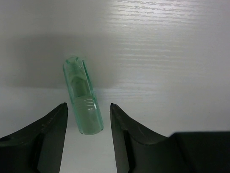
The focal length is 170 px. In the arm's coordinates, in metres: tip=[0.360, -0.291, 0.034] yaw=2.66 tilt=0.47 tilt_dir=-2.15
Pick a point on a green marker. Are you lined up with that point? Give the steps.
Green marker: at (82, 95)
Where the gripper would land: (87, 99)
Gap right in the image ≈ -0.005 m
Gap up in the image ≈ 0.004 m
Image right, in the arm's axes = (cos(yaw), sin(yaw)) = (cos(2.66), sin(2.66)) = (-0.886, 0.463)
Image up, in the arm's axes = (-sin(yaw), cos(yaw)) = (-0.463, -0.886)
Move = gap right * image right + gap up * image up = -0.005 * (-0.886, 0.463) + 0.004 * (-0.463, -0.886) = (0.003, -0.006) m
Goal = tip + move = (0.360, -0.291) + (0.003, -0.006) = (0.363, -0.297) m
Length of the move = sqrt(0.003^2 + (-0.006)^2) = 0.007 m
Lined up (within 0.02 m)? 0.007 < 0.02, so yes
